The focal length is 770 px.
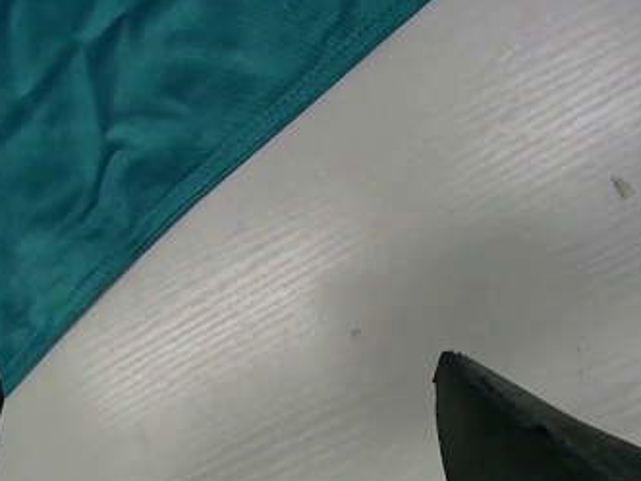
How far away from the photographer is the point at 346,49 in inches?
10.09

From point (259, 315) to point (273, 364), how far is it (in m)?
0.02

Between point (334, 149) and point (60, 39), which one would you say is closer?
point (334, 149)

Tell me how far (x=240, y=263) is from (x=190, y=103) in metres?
0.06

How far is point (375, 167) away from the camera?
254mm

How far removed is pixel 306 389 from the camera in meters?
0.26

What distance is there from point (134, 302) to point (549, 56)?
6.34 inches

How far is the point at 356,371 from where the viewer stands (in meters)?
0.26

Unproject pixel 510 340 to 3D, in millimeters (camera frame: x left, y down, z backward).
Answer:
(-59, 32, -244)

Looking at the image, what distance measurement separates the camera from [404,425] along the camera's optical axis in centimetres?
25.2

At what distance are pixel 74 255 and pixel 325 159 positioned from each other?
0.333 feet

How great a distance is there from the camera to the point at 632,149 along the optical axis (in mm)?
236

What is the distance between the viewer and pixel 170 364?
27.2 centimetres

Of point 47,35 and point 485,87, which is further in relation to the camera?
point 47,35

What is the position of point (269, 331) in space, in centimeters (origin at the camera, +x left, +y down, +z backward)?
(1.8, 3.1, -26.3)

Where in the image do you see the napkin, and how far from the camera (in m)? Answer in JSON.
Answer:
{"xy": [8, 64], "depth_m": 0.286}

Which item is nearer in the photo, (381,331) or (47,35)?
(381,331)

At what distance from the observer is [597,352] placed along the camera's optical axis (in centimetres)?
23.8
